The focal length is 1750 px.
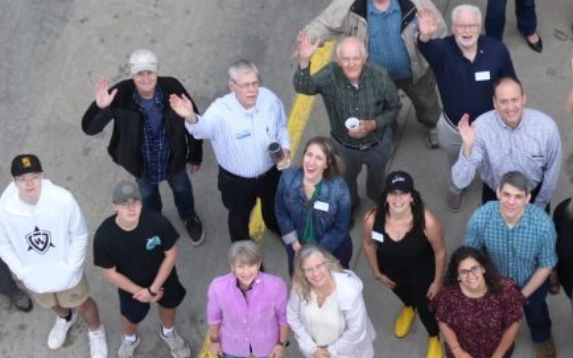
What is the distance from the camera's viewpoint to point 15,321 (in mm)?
11112

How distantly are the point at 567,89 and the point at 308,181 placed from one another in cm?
255

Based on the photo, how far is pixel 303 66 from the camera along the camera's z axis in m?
10.4

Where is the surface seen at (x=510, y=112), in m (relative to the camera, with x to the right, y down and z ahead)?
(1.21, -0.36, 9.48)

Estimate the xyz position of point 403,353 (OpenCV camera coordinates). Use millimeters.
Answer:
(701, 1046, 10537)

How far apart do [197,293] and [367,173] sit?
133 centimetres

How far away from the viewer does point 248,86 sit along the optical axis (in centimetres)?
982

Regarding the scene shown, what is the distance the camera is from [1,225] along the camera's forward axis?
32.5 feet

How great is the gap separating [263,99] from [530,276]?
6.04ft

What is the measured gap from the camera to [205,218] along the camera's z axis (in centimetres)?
1127

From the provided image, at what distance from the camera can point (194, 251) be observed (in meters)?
11.2

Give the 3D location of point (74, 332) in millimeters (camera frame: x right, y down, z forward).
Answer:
(-1296, 940, 11000)

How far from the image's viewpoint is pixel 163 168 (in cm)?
1055

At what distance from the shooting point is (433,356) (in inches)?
411

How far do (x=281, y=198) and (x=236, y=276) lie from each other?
77 centimetres

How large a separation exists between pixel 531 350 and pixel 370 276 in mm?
1155

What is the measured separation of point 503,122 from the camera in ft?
31.6

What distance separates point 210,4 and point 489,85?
9.34 ft
